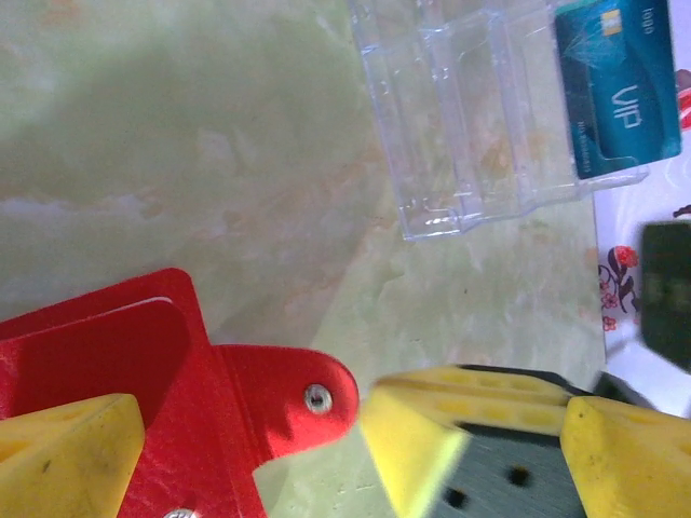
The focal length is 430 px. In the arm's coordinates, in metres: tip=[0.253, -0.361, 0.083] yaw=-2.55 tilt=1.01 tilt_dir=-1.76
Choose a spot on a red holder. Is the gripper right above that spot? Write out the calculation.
Red holder: at (227, 410)
Spot straight below the gripper: (211, 366)
Gap right in the picture ≈ 0.006 m
Gap up in the picture ≈ -0.014 m
Picture right, in the arm's axes = (cos(yaw), sin(yaw)) = (cos(-2.55), sin(-2.55)) = (-0.830, -0.558)
Picture up, in the arm's axes = (-sin(yaw), cos(yaw)) = (0.558, -0.830)
Move = gap right × picture right + gap up × picture up = 0.006 × (-0.830, -0.558) + (-0.014) × (0.558, -0.830) = (-0.013, 0.008) m
Goal = tip + move = (0.253, -0.361) + (-0.013, 0.008) = (0.240, -0.353) m
Length of the move = √((-0.013)² + 0.008²) = 0.015 m
Lined up (within 0.02 m)? 0.015 < 0.02, so yes
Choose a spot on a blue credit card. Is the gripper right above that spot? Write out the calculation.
Blue credit card: at (615, 42)
Spot straight below the gripper: (211, 366)
Gap right in the picture ≈ 0.164 m
Gap up in the picture ≈ 0.157 m
Picture right, in the arm's axes = (cos(yaw), sin(yaw)) = (cos(-2.55), sin(-2.55)) = (-0.830, -0.558)
Picture up, in the arm's axes = (-sin(yaw), cos(yaw)) = (0.558, -0.830)
Move = gap right × picture right + gap up × picture up = 0.164 × (-0.830, -0.558) + 0.157 × (0.558, -0.830) = (-0.049, -0.222) m
Goal = tip + move = (0.253, -0.361) + (-0.049, -0.222) = (0.204, -0.583) m
Length of the move = √((-0.049)² + (-0.222)²) = 0.227 m
Lined up (within 0.02 m)? 0.227 ≥ 0.02, so no
